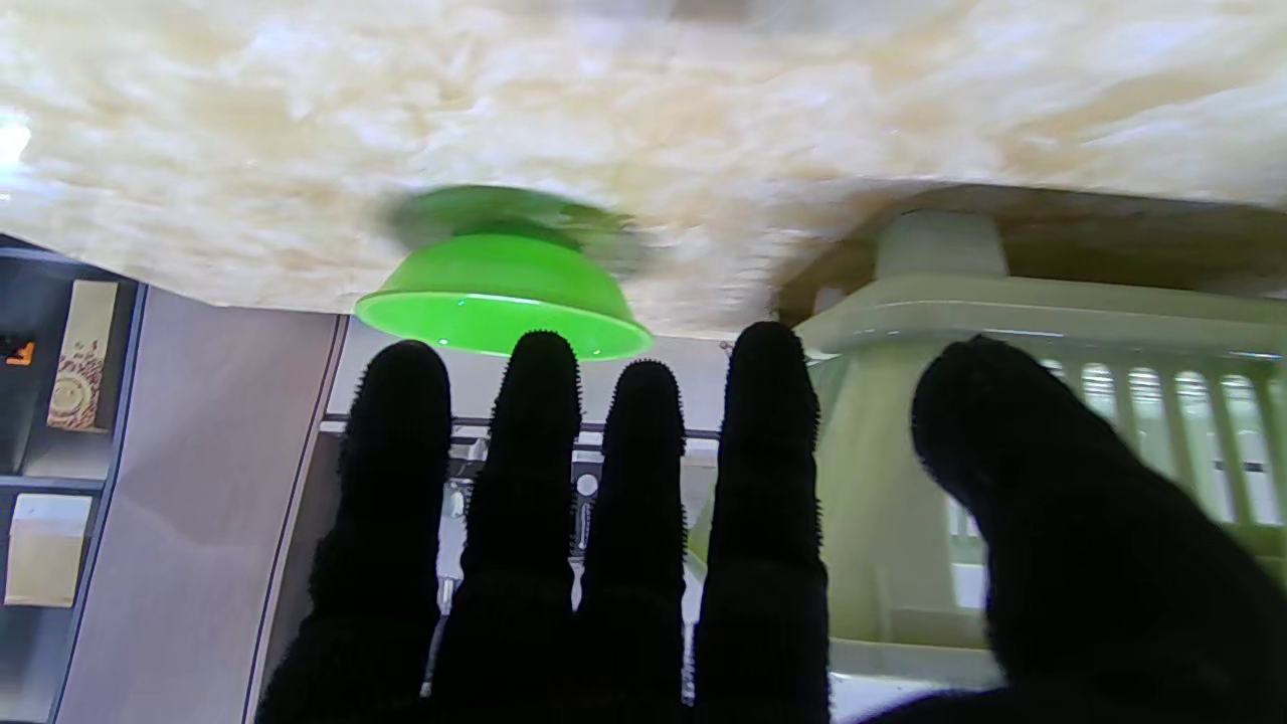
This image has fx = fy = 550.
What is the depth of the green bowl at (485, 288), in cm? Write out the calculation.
Actual size ~ 12.8 cm
Edge pixels: (382, 287), (625, 301)
Apparent size = sqrt((625 - 382)**2 + (301 - 287)**2) = 243 px
Depth = focal length * actual size / apparent size = 550 * 12.8 / 243 = 29.0 cm
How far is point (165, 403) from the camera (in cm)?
57.8
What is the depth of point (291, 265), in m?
0.42
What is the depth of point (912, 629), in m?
0.21
